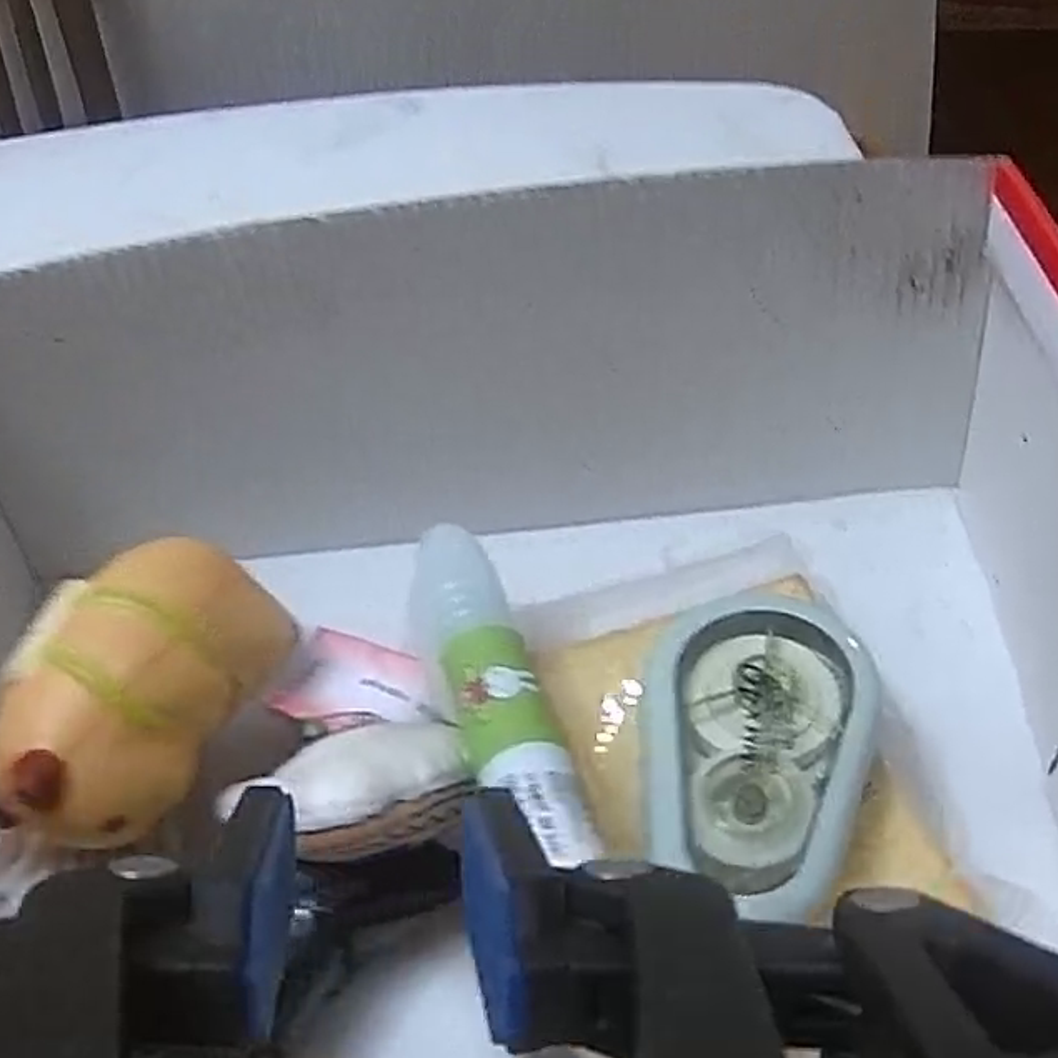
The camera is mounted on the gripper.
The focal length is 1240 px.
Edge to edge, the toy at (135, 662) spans 4.5 centimeters.
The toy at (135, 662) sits 25.2 centimeters from the camera.
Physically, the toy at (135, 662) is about 7.3 centimeters in length.
